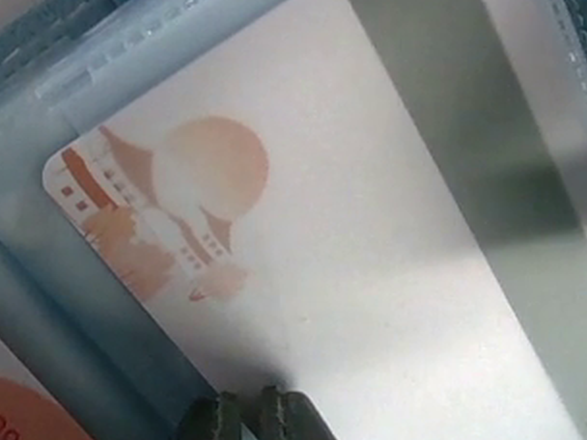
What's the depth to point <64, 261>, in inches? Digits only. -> 3.0
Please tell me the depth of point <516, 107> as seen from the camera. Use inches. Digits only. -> 3.4
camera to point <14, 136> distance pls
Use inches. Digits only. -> 2.8
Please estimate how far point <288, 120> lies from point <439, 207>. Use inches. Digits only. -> 0.9
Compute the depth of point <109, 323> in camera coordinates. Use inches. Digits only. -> 3.2
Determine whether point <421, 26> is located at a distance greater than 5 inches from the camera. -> No
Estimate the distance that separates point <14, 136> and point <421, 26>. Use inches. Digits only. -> 1.7
